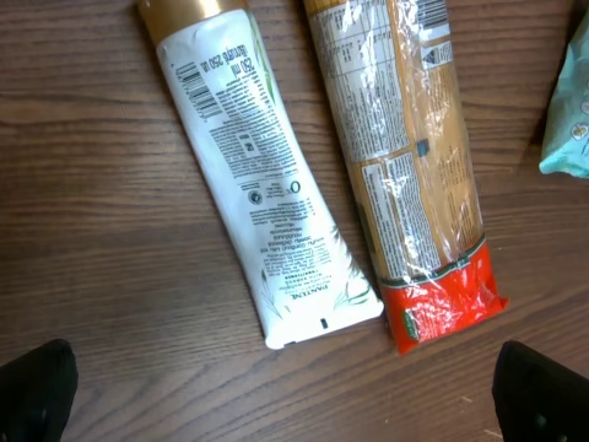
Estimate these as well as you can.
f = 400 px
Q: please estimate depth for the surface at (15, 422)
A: About 74 mm.
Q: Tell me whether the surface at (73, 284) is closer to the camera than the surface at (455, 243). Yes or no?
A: Yes.
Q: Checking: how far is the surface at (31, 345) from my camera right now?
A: About 209 mm.
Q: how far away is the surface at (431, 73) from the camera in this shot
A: About 224 mm.
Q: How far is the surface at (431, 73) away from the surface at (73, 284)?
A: About 229 mm.
